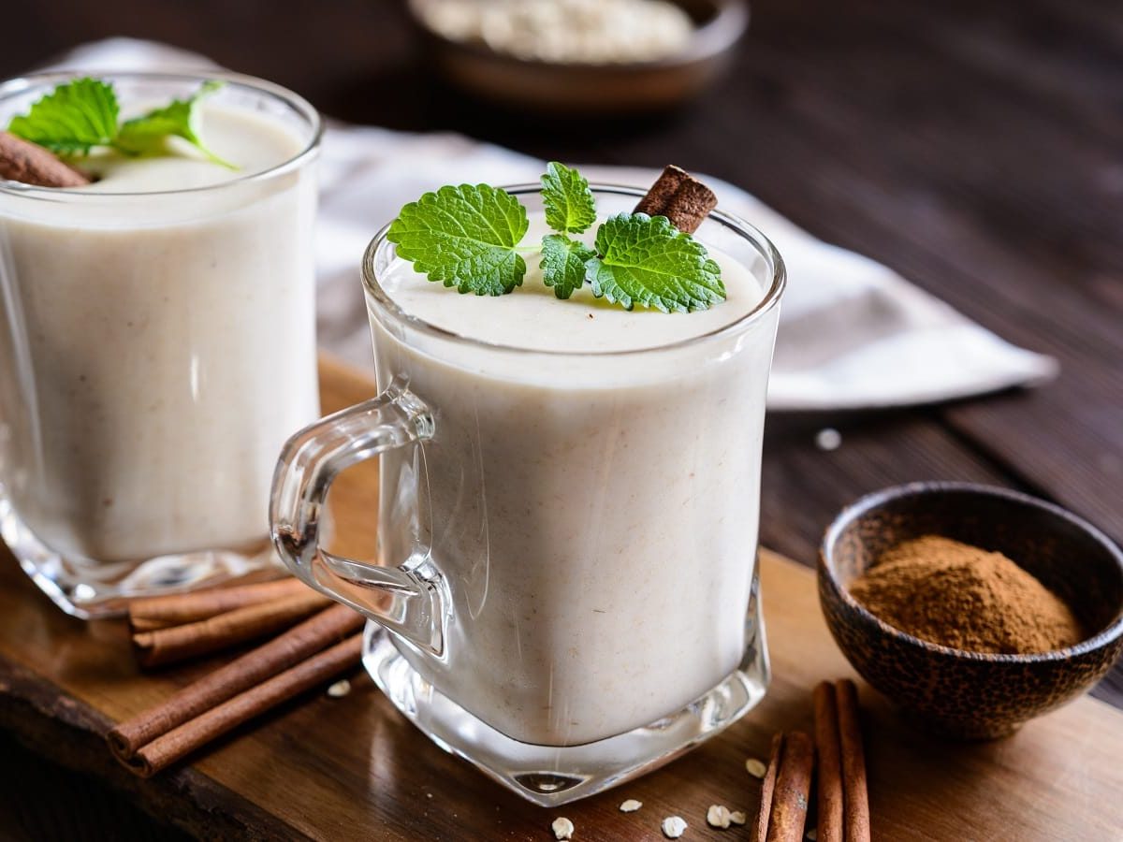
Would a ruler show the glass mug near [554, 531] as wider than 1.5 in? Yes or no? Yes.
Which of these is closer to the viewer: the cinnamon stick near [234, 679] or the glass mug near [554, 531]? Depth-wise, of the cinnamon stick near [234, 679] and the glass mug near [554, 531], the nearer is the glass mug.
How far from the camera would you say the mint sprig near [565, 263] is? The camera is separated from the mint sprig near [565, 263] by 14.9 in.
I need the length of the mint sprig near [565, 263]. Taking its longest dimension, the mint sprig near [565, 263] measures about 2.4 in.
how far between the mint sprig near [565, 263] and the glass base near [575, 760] The direct distance between the mint sprig near [565, 263] and the glass base near [575, 760] works out to 3.8 in.
